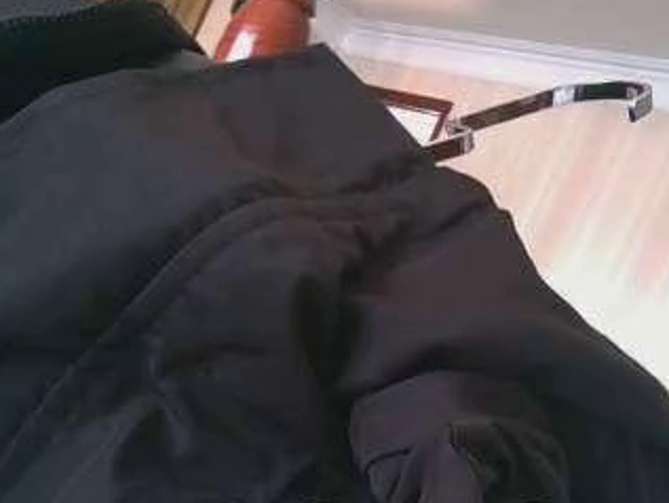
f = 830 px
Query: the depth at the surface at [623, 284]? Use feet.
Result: 12.3 ft
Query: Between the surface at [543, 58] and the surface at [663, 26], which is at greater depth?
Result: The surface at [543, 58]
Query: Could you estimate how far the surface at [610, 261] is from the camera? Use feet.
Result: 12.6 ft
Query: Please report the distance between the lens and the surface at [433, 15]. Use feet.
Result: 15.7 ft
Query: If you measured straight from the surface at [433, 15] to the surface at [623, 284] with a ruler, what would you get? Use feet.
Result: 6.4 ft
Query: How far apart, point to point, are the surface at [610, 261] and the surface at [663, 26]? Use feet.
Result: 3.5 ft
